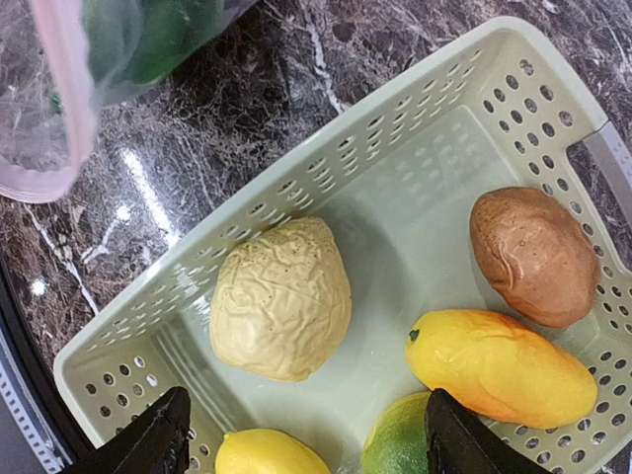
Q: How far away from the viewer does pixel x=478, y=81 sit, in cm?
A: 15.4 centimetres
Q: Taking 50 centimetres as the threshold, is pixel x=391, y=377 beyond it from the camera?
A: no
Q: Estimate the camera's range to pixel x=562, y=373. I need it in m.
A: 0.127 metres
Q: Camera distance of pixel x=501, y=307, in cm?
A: 18.0 centimetres
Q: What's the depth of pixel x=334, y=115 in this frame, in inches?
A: 7.9 inches
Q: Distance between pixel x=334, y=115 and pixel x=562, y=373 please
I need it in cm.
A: 19.6 centimetres
